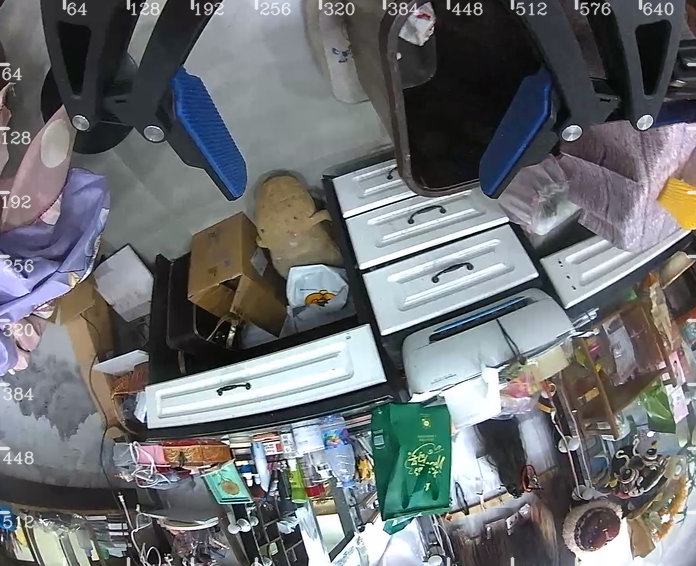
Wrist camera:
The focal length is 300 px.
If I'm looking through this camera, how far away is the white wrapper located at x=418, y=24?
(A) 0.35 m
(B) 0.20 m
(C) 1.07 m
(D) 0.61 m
(A) 0.35 m

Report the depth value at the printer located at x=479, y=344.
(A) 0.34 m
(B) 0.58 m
(B) 0.58 m

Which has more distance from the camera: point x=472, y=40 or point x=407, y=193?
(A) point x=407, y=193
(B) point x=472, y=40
(A) point x=407, y=193

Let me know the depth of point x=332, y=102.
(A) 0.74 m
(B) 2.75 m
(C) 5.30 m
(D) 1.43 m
(A) 0.74 m

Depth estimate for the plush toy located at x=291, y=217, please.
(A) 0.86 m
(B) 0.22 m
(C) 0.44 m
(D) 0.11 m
(A) 0.86 m

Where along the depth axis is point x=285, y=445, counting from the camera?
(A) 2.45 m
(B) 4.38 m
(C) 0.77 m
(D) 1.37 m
(C) 0.77 m

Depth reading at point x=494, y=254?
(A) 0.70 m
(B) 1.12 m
(A) 0.70 m

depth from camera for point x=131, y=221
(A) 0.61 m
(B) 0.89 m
(B) 0.89 m

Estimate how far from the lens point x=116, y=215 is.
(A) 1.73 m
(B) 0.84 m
(B) 0.84 m

